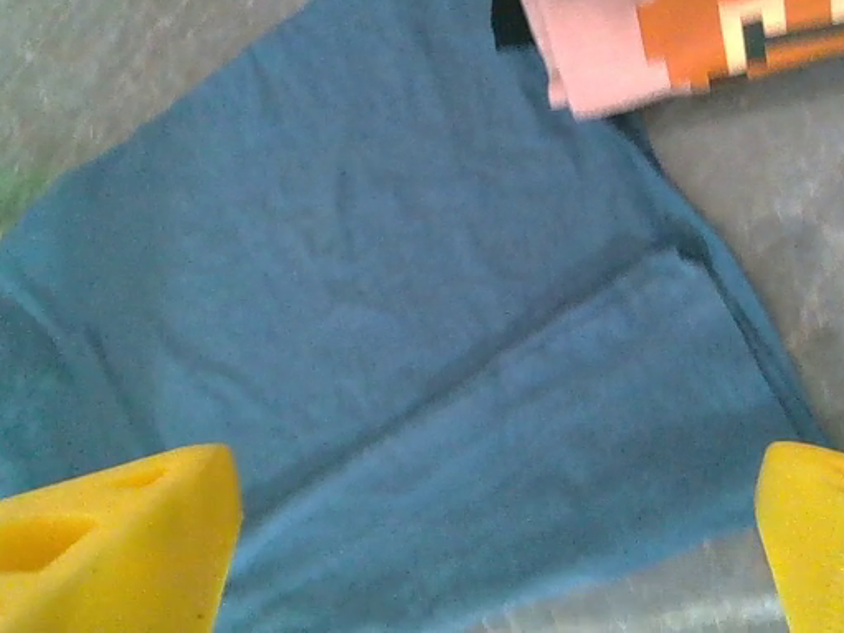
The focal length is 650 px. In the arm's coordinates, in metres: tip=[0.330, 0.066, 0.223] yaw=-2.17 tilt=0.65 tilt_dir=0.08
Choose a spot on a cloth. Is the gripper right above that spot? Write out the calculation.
Cloth: at (494, 377)
Spot straight below the gripper: (701, 327)
Error right in the picture ≈ -0.098 m
Error up in the picture ≈ -0.030 m
Picture right, in the arm's axes = (cos(yaw), sin(yaw)) = (cos(-2.17), sin(-2.17)) = (-0.564, -0.826)
Picture up, in the arm's axes = (-sin(yaw), cos(yaw)) = (0.826, -0.564)
Move = error right × picture right + error up × picture up = -0.098 × (-0.564, -0.826) + (-0.030) × (0.826, -0.564) = (0.030, 0.098) m
New position = tip + move = (0.330, 0.066) + (0.030, 0.098) = (0.360, 0.164) m
Distance to move = √(0.030² + 0.098²) = 0.102 m
Lined up (within 0.02 m)? 0.102 ≥ 0.02, so no
